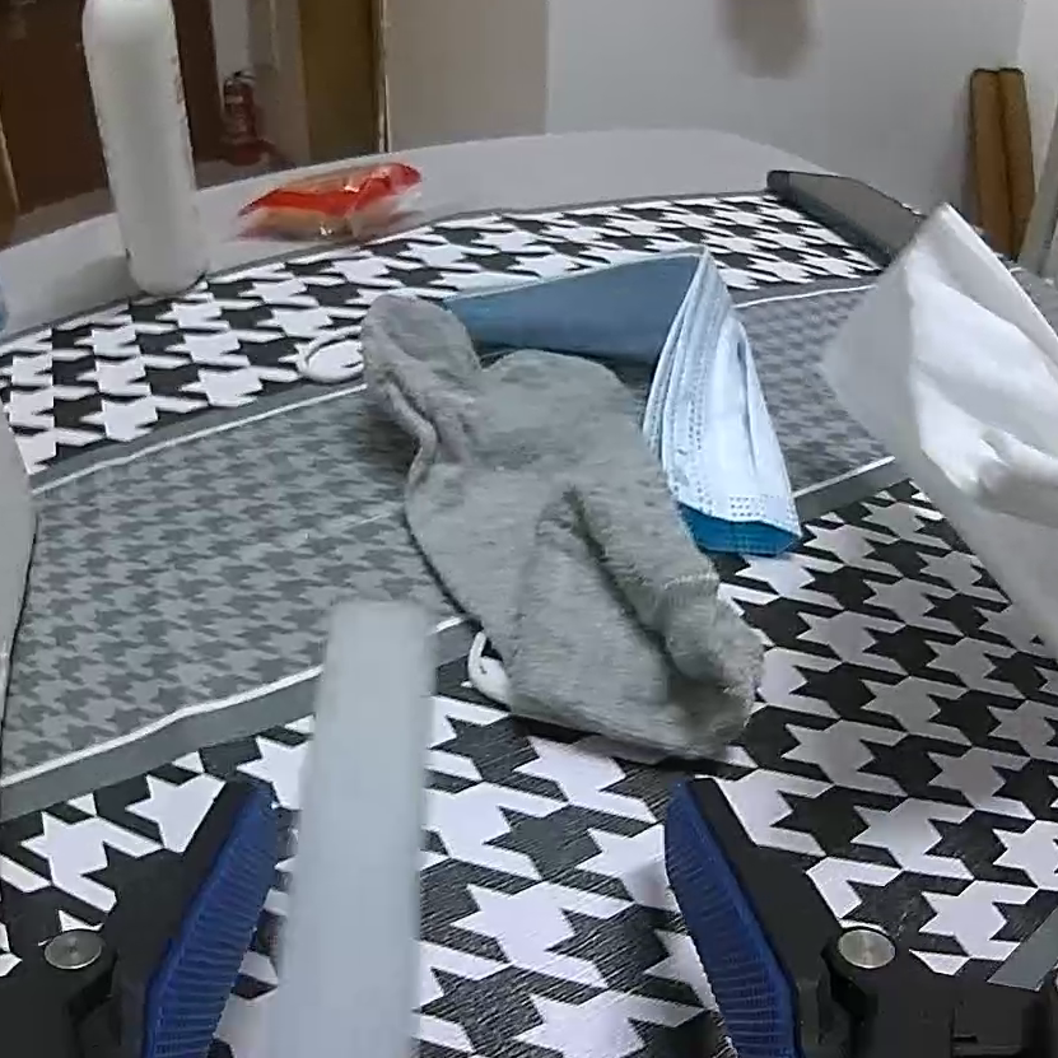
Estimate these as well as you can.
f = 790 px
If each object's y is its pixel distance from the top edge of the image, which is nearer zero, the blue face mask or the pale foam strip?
The blue face mask.
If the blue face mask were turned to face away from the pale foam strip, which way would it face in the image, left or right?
Right.
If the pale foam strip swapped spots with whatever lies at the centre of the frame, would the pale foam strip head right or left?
Right.
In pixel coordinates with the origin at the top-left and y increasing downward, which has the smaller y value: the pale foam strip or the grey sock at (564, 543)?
The grey sock.
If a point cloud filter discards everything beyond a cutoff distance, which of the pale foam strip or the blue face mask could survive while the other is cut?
The pale foam strip.
